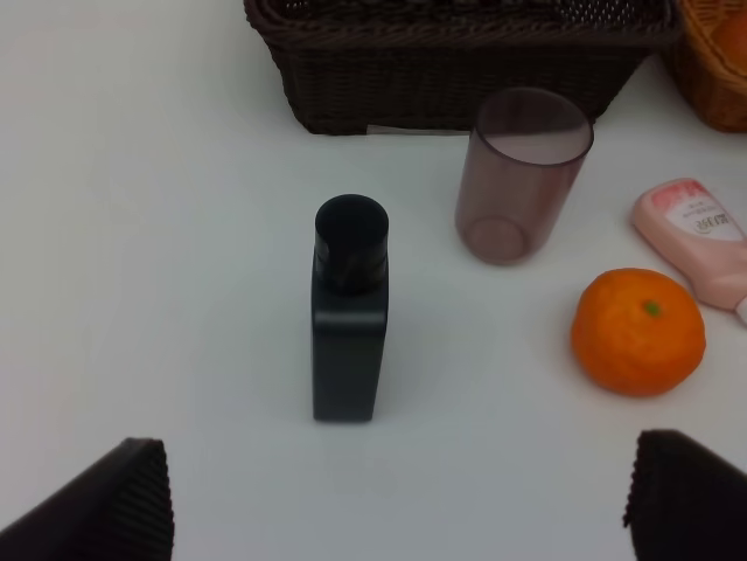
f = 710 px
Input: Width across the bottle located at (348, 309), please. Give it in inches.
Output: 1.3 inches
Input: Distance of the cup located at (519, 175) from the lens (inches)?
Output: 15.3 inches
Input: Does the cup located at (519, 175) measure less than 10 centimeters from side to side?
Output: yep
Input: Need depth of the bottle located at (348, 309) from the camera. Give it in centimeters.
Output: 29.7 centimeters
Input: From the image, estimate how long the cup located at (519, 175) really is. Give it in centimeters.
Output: 11.3 centimeters
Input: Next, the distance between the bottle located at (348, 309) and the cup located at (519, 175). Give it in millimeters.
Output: 146 millimeters
